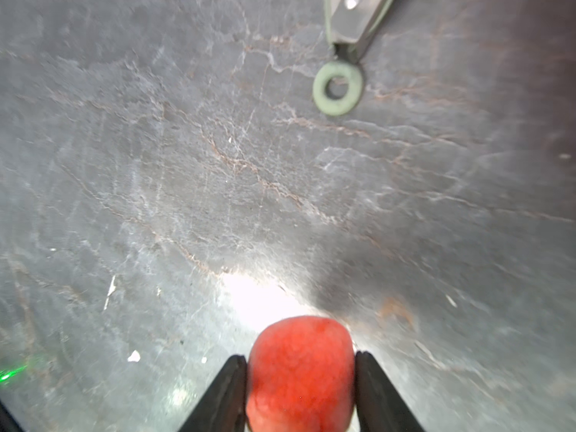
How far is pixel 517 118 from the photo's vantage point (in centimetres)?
10.5

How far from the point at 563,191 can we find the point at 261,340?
133 millimetres

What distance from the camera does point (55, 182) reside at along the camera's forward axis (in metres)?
0.195

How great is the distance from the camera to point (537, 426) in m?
0.108

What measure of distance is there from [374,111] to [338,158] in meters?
0.027

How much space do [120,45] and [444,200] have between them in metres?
0.207

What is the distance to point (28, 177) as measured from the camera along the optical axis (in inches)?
8.03

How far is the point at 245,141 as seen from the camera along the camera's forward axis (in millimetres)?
145

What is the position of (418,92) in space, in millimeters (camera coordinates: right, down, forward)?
(60, -53, 116)

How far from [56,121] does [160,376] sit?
0.181m

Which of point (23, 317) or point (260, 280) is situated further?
point (23, 317)

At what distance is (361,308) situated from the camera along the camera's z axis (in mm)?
130

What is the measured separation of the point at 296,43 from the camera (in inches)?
5.24

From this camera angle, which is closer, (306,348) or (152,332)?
(306,348)

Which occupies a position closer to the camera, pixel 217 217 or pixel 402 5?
pixel 402 5

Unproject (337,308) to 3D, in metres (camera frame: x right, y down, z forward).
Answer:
(0.026, 0.045, 0.134)

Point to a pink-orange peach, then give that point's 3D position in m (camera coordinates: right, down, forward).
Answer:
(300, 383), at (0.004, 0.048, 0.078)

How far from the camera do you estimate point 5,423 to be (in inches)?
8.92
